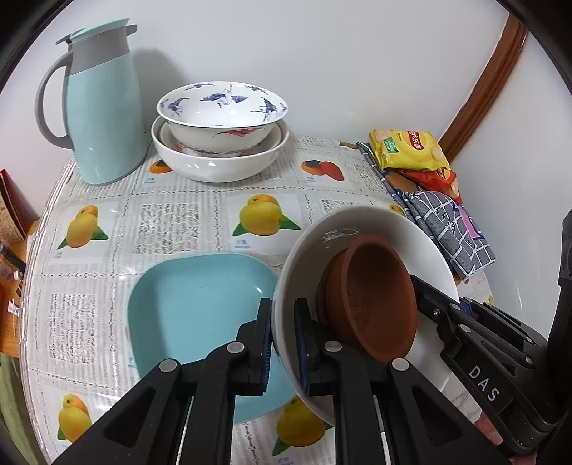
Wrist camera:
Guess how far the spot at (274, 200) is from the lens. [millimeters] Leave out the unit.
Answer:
287
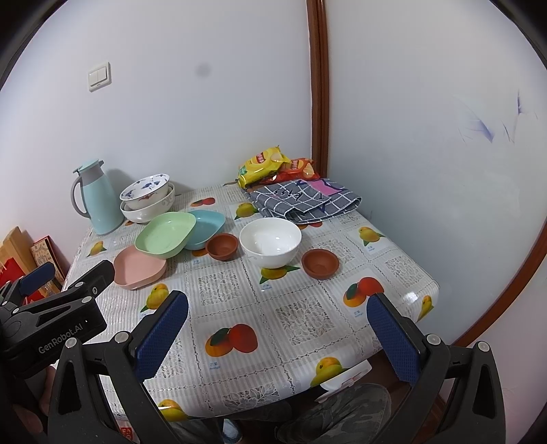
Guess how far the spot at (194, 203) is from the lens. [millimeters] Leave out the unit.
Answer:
650
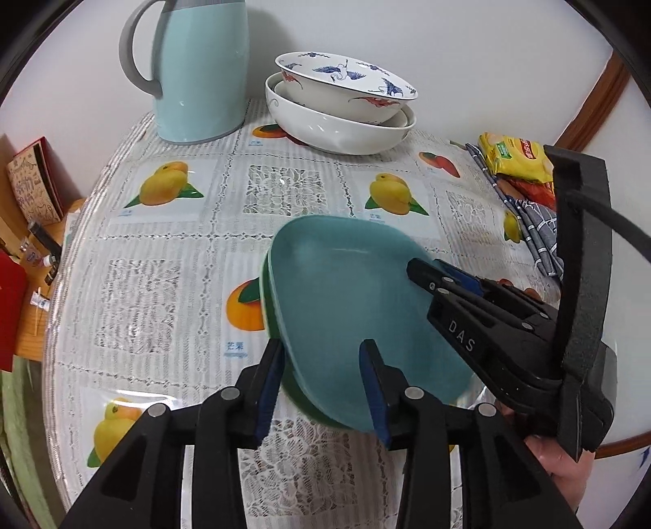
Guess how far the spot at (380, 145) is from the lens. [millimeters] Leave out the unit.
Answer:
245
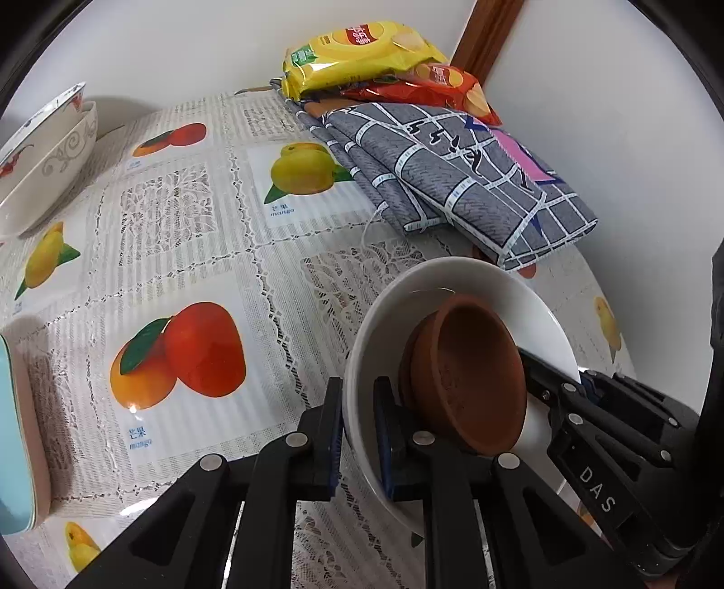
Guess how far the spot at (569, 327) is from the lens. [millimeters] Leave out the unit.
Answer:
195
